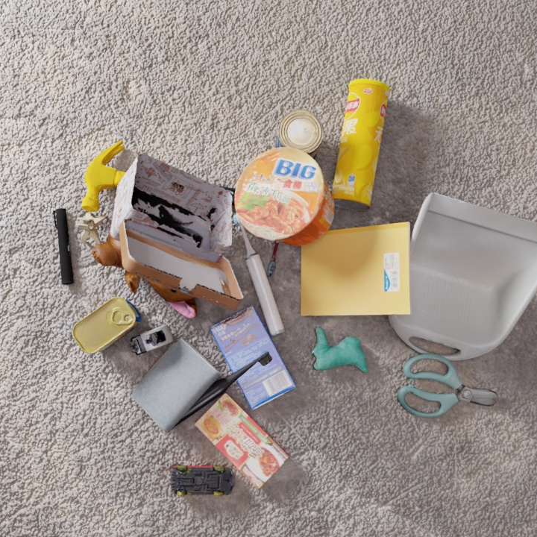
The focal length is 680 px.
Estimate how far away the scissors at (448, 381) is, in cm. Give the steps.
Edge pixels: (404, 374), (497, 395)
Actual size across the line of sight ≈ 16.1 cm
Apparent size = sqrt((497 - 404)^2 + (395 - 374)^2) = 95 px
Depth = focal length * actual size / apparent size = 680 * 16.1 / 95 = 115.2 cm
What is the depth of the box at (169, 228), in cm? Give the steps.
Edge pixels: (109, 234), (241, 290)
Actual size across the line of sight ≈ 21.3 cm
Apparent size = sqrt((241 - 109)^2 + (290 - 234)^2) = 143 px
Depth = focal length * actual size / apparent size = 680 * 21.3 / 143 = 101.3 cm
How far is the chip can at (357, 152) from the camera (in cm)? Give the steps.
Edge pixels: (370, 78), (349, 208)
Actual size across the line of sight ≈ 22.4 cm
Apparent size = sqrt((370 - 349)^2 + (208 - 78)^2) = 132 px
Depth = focal length * actual size / apparent size = 680 * 22.4 / 132 = 115.4 cm
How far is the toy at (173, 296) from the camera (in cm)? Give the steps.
Edge pixels: (97, 244), (192, 317)
Actual size across the line of sight ≈ 19.8 cm
Apparent size = sqrt((192 - 97)^2 + (317 - 244)^2) = 120 px
Depth = focal length * actual size / apparent size = 680 * 19.8 / 120 = 112.2 cm
